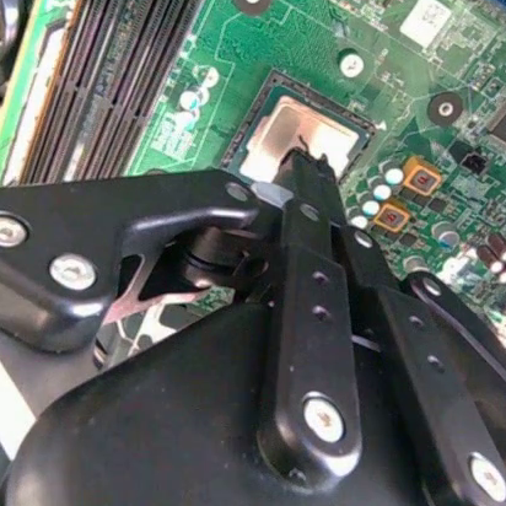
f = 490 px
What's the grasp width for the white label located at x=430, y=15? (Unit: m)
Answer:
0.011
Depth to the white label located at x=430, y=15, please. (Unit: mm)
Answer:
152
